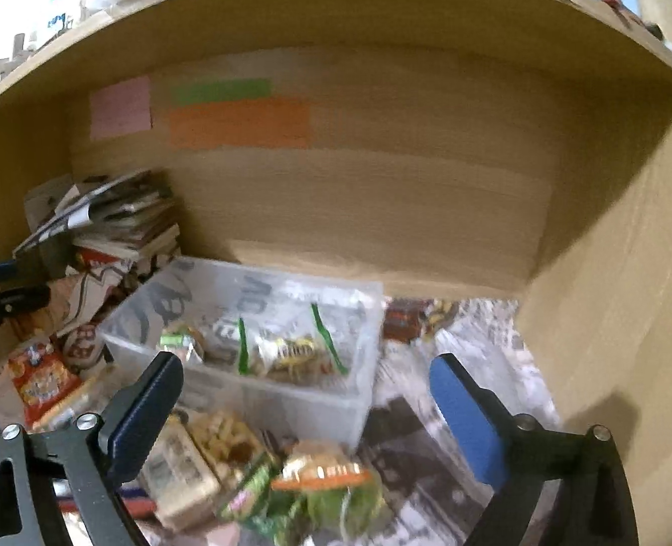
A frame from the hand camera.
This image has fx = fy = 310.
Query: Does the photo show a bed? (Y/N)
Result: N
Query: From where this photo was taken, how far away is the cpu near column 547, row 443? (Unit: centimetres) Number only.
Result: not in frame
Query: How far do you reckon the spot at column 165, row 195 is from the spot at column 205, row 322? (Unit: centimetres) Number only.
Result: 19.8
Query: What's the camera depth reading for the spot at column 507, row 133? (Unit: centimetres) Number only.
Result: 29.7
